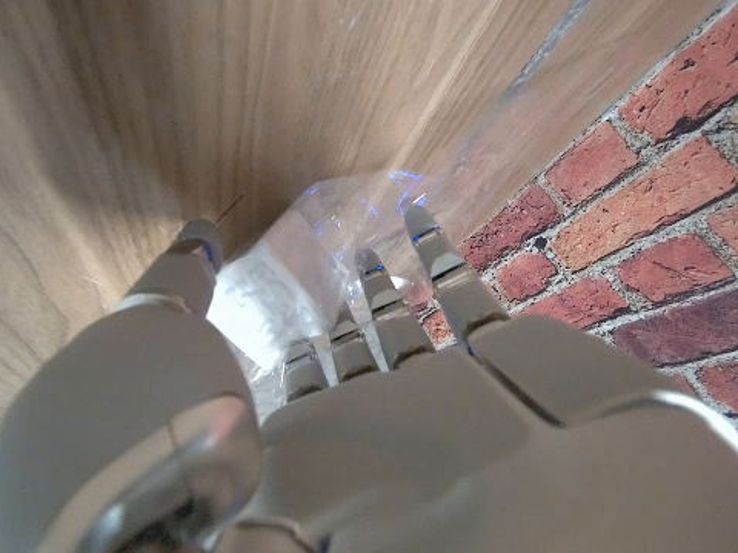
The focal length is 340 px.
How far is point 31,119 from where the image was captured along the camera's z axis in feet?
0.177

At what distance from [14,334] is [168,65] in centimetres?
9.1

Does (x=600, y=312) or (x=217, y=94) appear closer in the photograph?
(x=217, y=94)

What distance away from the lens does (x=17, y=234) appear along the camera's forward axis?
67 mm

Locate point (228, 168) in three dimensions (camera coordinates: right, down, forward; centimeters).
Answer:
(-4.0, -2.8, 9.1)

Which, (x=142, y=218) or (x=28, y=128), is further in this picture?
(x=142, y=218)

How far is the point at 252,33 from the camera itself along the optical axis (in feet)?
0.225

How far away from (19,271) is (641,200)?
546 mm

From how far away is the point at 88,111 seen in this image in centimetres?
6.0

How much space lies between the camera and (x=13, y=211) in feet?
0.207

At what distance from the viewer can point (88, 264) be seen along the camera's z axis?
0.086 m

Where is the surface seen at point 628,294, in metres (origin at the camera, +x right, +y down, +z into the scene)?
(0.317, 0.021, 0.487)

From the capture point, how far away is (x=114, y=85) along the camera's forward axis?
0.059 metres

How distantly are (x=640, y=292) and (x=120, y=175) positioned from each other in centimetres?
55.8

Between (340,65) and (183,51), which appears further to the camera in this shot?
(340,65)

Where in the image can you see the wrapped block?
[268, 300]

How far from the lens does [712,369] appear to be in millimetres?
449
